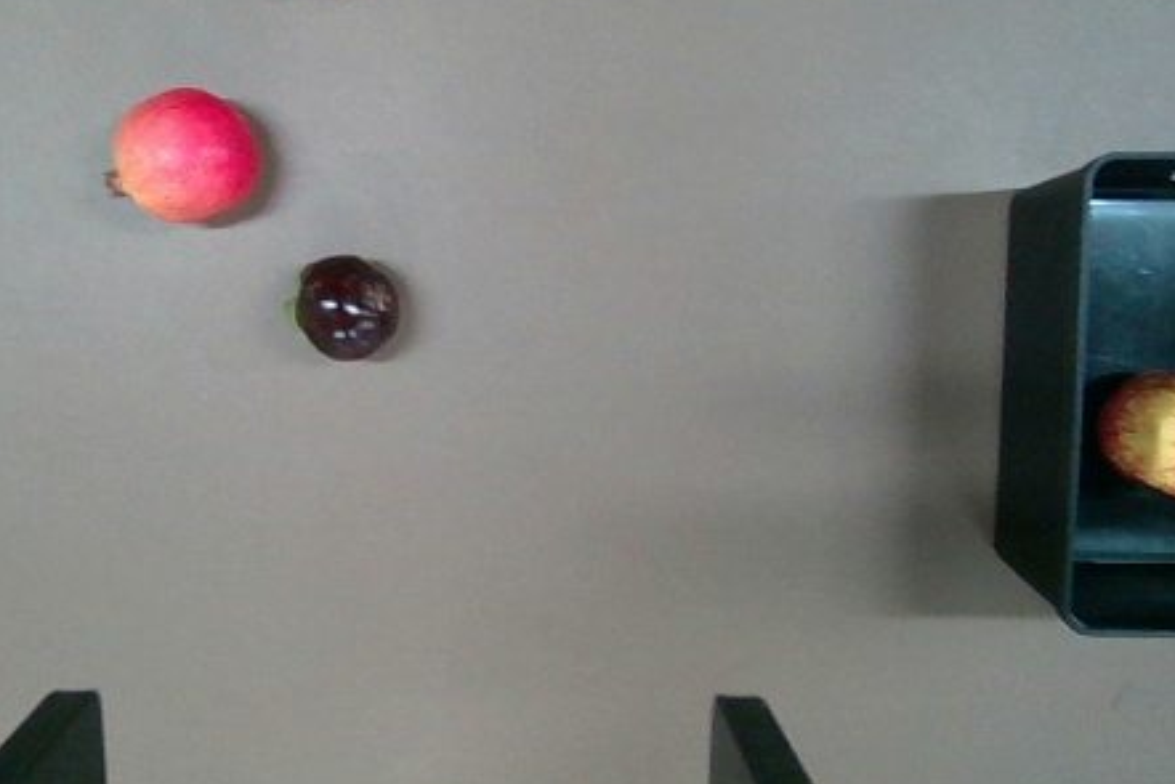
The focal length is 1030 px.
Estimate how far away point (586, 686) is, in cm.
64.3
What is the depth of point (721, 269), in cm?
61.3
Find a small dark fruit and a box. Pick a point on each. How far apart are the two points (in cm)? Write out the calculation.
Small dark fruit: at (346, 296), depth ≈ 57.9 cm
Box: at (1149, 261), depth ≈ 59.3 cm
Offset across the image ≈ 46.4 cm
Depth offset = 59.3 - 57.9 = 1.4 cm
Straight-line distance = √(offset across the image² + depth offset²) = √(46.4² + 1.4²) = 46.4 cm
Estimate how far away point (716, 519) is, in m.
0.63
